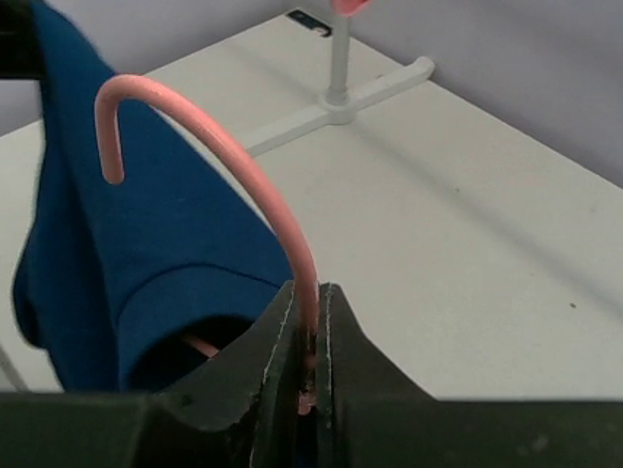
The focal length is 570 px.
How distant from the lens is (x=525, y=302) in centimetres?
62.9

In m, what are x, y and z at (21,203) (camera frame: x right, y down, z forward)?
(-0.365, -0.039, 0.732)

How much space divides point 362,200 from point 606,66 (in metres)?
0.35

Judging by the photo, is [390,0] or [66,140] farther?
[390,0]

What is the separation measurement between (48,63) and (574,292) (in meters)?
0.58

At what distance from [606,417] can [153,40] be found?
39.18 inches

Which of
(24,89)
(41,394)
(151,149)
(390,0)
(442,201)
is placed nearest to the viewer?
(41,394)

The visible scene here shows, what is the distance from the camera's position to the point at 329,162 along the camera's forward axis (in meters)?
0.78

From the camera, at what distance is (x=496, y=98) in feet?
2.77

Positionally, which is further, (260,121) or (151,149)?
(260,121)

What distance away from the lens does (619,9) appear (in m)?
0.65

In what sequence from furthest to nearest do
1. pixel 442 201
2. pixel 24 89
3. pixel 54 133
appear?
pixel 24 89 > pixel 442 201 > pixel 54 133

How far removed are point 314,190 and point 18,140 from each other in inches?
16.73

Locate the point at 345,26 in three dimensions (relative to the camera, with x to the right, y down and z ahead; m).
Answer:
(0.044, -0.269, 0.738)

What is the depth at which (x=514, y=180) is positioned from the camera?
0.76m

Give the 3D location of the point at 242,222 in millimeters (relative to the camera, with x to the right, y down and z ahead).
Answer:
(-25, -4, 212)

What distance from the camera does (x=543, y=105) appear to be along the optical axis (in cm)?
79.0

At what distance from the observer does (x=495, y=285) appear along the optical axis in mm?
644

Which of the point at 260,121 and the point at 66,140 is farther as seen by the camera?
the point at 260,121

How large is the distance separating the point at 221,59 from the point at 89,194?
78.1 cm

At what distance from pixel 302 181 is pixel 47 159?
0.51 metres

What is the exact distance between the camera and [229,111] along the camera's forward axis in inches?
33.73

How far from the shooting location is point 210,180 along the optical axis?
224 millimetres
